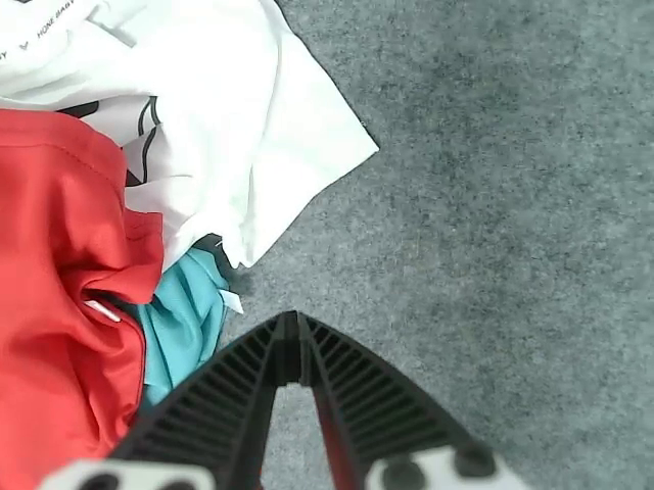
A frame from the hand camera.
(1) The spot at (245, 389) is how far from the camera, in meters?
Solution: Estimated at 0.099 m.
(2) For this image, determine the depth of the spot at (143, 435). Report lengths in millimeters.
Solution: It's about 84 mm away.
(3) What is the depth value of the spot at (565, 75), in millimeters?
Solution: Maybe 210 mm.
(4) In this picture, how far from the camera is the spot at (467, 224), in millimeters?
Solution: About 221 mm from the camera.
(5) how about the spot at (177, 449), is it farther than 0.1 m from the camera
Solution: no
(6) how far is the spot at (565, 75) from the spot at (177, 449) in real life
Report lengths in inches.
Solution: Straight line: 8.6 in.
